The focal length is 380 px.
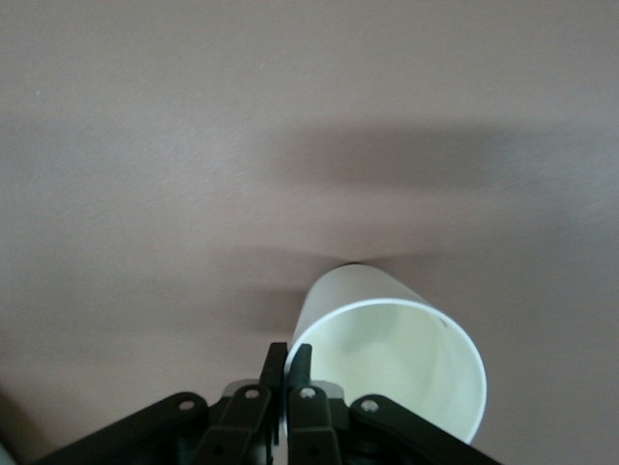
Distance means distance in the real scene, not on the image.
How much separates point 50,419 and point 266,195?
20.5 centimetres

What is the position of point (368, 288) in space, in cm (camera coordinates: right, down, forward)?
(2.2, 2.1, 15.1)

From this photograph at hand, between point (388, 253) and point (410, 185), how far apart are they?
3.9cm

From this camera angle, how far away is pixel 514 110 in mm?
192

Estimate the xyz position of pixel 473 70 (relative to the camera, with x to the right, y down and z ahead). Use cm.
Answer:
(8.2, -8.4, 18.9)

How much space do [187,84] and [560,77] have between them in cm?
19.1

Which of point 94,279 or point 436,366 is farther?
point 94,279

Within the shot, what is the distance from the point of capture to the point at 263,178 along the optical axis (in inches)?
8.03

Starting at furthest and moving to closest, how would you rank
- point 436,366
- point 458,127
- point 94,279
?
1. point 94,279
2. point 458,127
3. point 436,366

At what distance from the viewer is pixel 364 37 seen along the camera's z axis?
0.188m

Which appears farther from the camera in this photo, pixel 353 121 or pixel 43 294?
pixel 43 294

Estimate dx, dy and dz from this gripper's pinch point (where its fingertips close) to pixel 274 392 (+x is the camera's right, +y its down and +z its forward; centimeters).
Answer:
(-0.3, -0.9, -3.7)

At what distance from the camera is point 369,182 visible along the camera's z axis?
202 millimetres

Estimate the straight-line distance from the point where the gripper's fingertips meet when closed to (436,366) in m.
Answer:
0.068

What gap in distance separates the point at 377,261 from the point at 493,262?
0.211ft

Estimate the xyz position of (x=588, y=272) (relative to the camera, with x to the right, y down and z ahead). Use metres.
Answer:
(0.154, 0.020, 0.207)

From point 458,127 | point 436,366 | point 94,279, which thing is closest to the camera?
point 436,366

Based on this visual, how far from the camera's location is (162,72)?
0.640 feet

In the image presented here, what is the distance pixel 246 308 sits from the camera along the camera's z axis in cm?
21.9

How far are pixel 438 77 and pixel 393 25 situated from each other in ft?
0.113

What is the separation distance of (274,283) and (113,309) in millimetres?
99

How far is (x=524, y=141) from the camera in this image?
0.638 feet

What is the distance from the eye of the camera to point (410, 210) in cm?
20.4

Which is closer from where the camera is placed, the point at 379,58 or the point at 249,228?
the point at 379,58

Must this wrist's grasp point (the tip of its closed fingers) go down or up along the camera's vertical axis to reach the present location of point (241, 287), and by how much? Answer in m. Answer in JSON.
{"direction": "up", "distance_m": 0.033}

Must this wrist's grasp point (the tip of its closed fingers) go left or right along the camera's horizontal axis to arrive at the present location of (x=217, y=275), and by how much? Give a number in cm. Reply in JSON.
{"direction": "left", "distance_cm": 4.5}

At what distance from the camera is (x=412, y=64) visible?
189 mm
